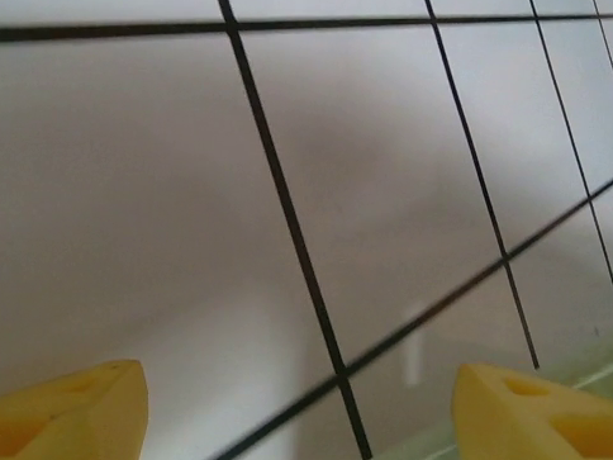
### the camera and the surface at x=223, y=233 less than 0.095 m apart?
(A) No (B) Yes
A

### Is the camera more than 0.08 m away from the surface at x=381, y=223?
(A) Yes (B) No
A

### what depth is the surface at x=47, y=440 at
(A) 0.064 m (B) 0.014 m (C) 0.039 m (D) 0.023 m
A

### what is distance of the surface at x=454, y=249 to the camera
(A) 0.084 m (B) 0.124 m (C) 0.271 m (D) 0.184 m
D

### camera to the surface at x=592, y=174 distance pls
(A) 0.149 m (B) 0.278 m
B

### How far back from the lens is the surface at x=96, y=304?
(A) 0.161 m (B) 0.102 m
B

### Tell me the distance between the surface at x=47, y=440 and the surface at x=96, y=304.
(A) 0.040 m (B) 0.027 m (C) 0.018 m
A

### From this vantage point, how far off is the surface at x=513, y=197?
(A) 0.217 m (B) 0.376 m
A

